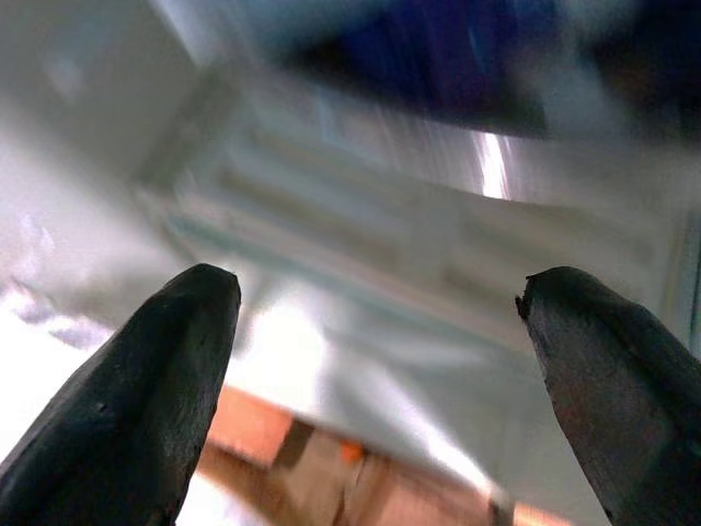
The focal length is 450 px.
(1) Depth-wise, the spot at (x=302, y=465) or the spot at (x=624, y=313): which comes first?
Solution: The spot at (x=624, y=313).
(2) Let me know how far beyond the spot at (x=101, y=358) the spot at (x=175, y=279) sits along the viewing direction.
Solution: Roughly 0.020 m.
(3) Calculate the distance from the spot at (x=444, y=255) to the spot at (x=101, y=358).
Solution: Roughly 0.209 m.
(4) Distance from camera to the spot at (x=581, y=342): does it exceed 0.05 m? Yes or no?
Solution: Yes.
